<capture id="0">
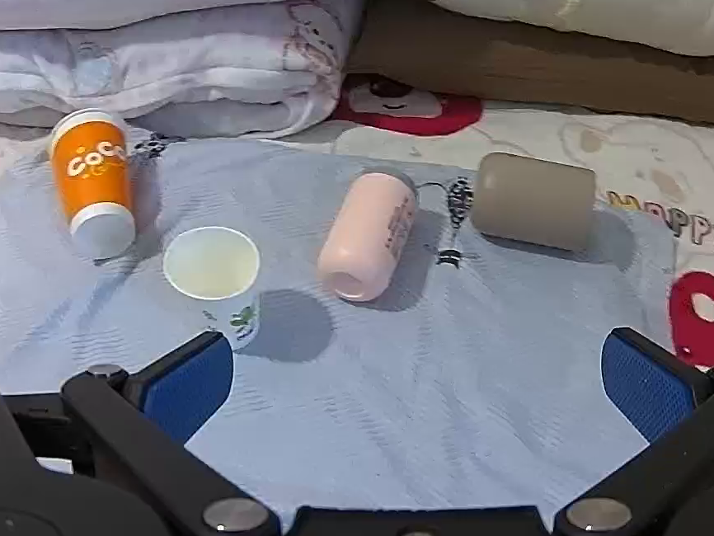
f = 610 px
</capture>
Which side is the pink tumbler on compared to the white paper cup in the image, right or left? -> right
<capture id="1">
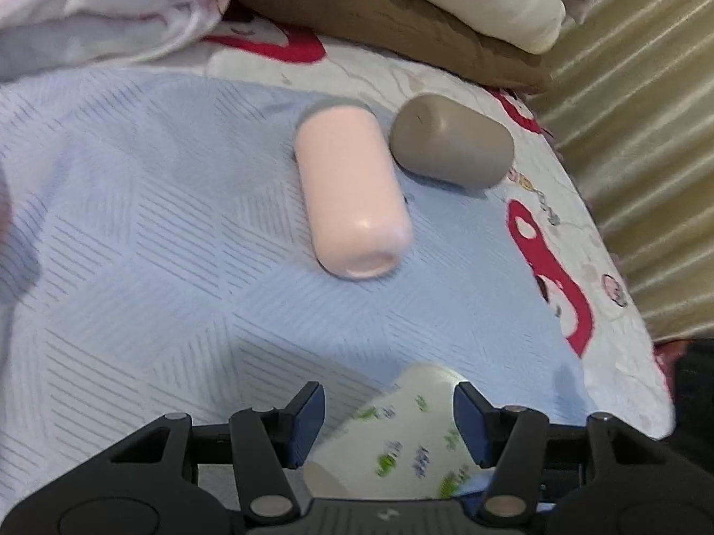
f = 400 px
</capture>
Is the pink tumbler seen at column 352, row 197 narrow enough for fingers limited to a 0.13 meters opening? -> Yes
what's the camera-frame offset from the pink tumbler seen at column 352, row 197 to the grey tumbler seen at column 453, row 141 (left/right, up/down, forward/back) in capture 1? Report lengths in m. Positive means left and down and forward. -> -0.075, -0.075, 0.097
